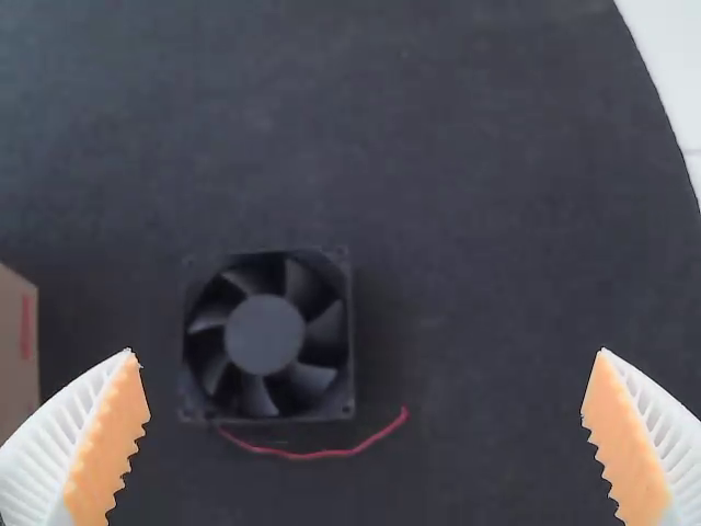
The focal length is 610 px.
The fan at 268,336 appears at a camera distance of 30.7 centimetres.
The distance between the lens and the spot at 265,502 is 30.6 centimetres.
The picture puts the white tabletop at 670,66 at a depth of 39.0 centimetres.
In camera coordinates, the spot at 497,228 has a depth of 35.0 centimetres.
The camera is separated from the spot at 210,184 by 37.2 centimetres.
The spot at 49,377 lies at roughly 33.6 centimetres from the camera.
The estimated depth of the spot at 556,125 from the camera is 37.2 centimetres.
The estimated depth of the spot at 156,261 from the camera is 35.7 centimetres.
